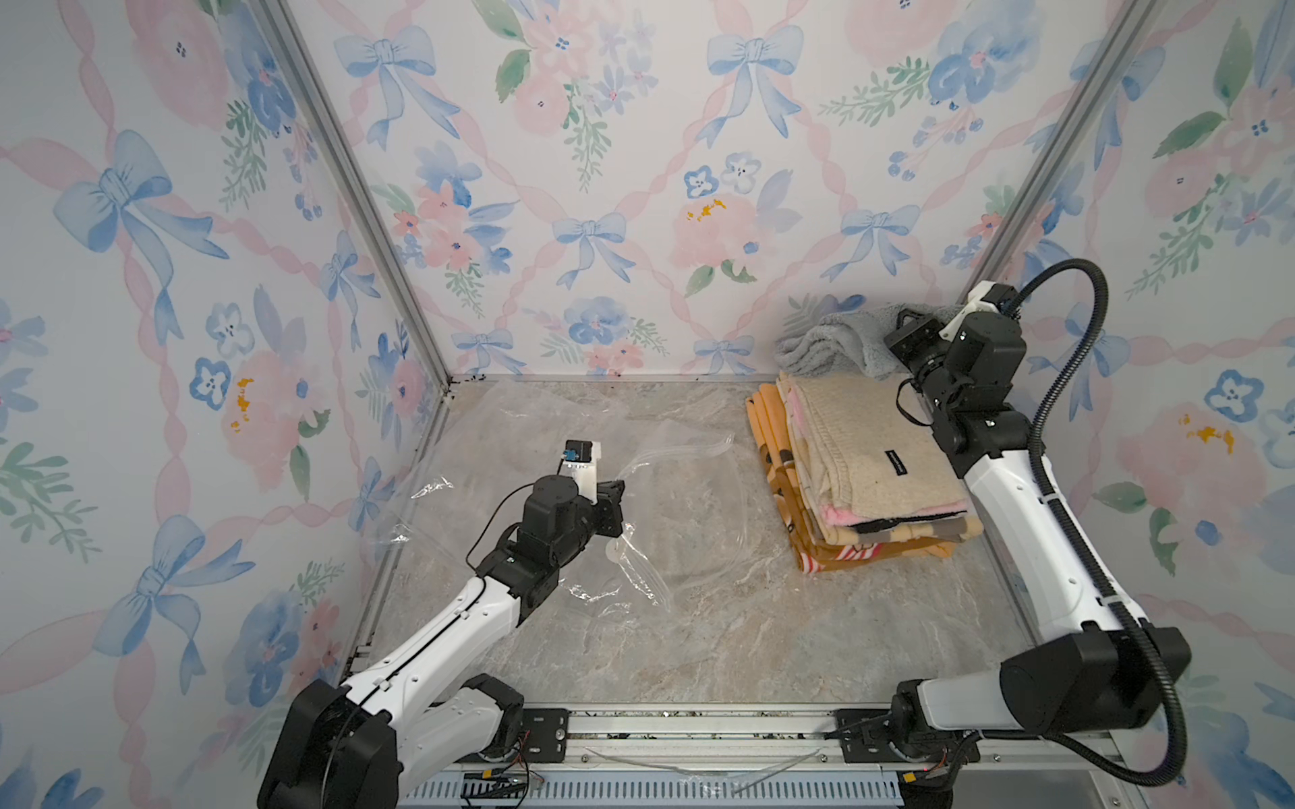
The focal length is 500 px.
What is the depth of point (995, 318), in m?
0.55
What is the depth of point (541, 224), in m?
0.98
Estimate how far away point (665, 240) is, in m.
1.01
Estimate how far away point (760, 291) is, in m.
1.10
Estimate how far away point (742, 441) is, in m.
1.12
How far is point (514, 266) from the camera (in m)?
1.04
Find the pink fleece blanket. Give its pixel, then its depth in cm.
(813, 480), 87.6 cm
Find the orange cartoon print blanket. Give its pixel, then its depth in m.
(785, 486), 1.004 m
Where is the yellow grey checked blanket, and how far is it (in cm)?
(933, 532), 87.5 cm
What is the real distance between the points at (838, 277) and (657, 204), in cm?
41.5
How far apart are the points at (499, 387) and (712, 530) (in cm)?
62.0
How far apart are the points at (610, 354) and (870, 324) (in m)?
0.65
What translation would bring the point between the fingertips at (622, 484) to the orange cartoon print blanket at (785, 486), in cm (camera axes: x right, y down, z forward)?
31.2, 2.4, 18.3
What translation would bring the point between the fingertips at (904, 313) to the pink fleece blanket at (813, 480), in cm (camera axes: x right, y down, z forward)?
-9.1, 25.8, 13.6
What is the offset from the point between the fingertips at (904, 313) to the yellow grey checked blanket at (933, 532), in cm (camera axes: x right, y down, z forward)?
11.6, 35.0, 13.6
